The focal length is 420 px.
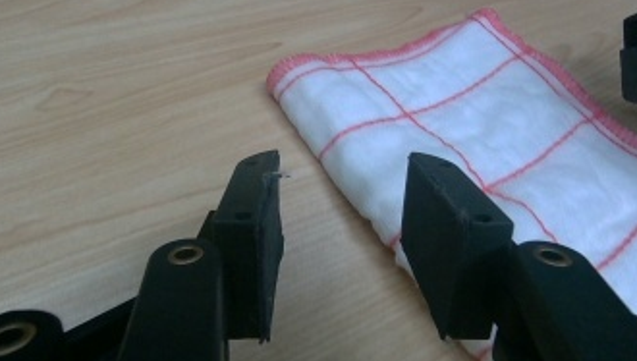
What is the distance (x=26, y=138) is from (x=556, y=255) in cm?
17.5

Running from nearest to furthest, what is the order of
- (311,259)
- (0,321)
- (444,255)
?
(0,321)
(444,255)
(311,259)

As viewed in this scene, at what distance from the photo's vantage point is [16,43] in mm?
183

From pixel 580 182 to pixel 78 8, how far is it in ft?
0.794

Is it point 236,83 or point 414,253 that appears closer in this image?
point 414,253

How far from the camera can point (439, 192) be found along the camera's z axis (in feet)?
0.281

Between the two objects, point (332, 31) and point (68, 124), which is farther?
point (332, 31)

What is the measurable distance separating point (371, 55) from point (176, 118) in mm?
99

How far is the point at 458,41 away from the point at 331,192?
11.5 cm

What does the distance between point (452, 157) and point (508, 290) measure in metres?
0.097

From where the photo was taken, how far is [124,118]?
168mm

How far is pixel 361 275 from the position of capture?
14.5 centimetres

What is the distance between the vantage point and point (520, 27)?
0.853ft

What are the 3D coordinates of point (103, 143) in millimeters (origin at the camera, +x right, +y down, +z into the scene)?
(-83, -14, 159)

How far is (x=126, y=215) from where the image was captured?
5.65 inches

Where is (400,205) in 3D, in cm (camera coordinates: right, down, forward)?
(2.8, 0.9, 14.6)

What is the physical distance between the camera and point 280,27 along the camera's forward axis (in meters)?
0.221

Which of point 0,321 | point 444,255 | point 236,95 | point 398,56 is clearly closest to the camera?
point 0,321

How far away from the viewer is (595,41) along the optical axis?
0.869 feet

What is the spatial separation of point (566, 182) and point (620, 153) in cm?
4.7

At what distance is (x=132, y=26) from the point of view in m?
0.203

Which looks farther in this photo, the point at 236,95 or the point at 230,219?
the point at 236,95

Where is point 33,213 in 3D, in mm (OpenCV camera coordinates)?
(-97, 11, 138)
